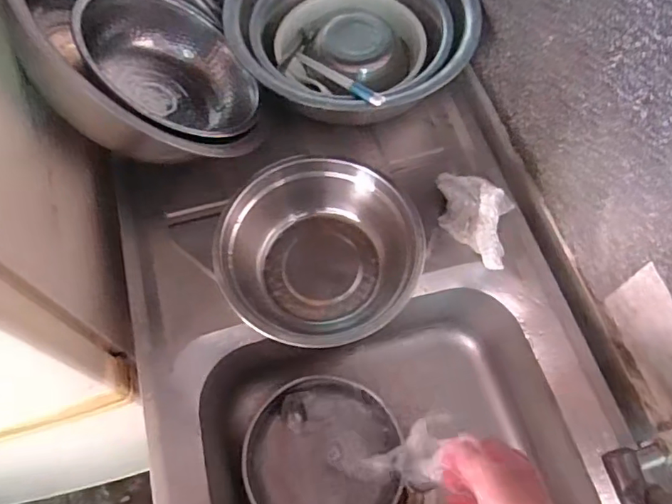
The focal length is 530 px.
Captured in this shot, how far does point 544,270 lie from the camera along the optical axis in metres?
0.657

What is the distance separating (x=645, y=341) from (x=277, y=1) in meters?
0.630

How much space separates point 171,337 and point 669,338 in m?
0.538

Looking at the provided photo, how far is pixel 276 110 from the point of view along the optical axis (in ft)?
2.391

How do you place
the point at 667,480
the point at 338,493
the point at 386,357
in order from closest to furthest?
the point at 667,480 < the point at 338,493 < the point at 386,357

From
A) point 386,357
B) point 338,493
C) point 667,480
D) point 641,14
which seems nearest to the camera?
point 641,14

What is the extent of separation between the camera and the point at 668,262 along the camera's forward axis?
49.6 cm

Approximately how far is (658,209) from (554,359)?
0.216 meters

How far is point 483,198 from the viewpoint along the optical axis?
638 mm

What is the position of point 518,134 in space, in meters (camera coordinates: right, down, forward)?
(0.246, -0.159, 0.714)

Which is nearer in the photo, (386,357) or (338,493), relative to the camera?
(338,493)

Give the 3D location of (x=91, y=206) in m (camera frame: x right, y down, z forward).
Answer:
(-0.310, -0.057, 0.671)

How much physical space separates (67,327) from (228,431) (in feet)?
0.858

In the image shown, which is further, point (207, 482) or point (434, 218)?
point (434, 218)

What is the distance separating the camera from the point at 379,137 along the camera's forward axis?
2.509 feet

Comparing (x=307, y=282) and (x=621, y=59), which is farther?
(x=307, y=282)

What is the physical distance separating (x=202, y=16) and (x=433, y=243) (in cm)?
45.9

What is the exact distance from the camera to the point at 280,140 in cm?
73.4

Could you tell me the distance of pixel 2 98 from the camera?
520 mm

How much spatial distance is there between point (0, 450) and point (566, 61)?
1385 millimetres

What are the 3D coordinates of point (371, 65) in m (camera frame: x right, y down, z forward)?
(0.052, -0.268, 0.761)

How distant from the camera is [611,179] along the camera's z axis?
548 mm

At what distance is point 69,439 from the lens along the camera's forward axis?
134.7 cm
